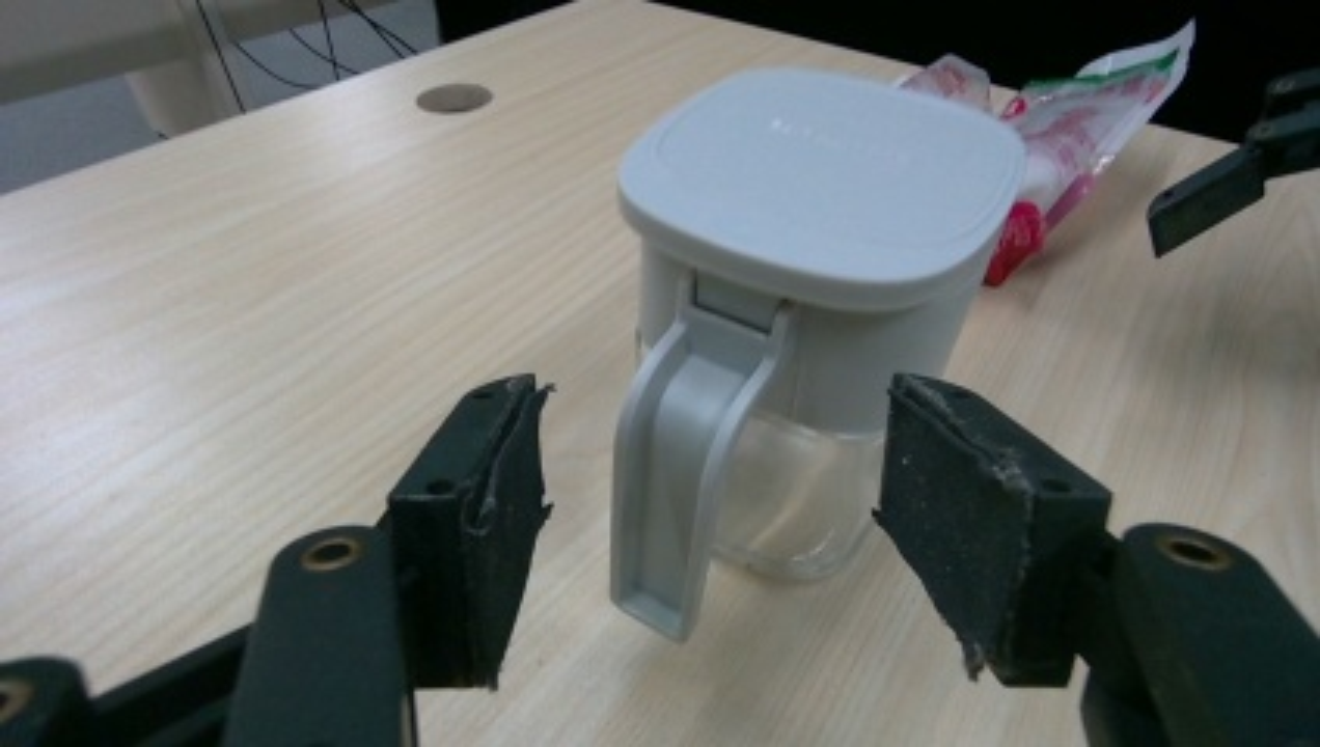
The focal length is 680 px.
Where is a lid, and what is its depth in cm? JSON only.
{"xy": [817, 182], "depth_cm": 13.4}
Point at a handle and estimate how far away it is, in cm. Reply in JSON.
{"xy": [711, 362], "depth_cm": 13.1}
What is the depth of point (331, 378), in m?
0.25
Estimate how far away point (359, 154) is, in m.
0.38
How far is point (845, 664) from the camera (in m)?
0.18
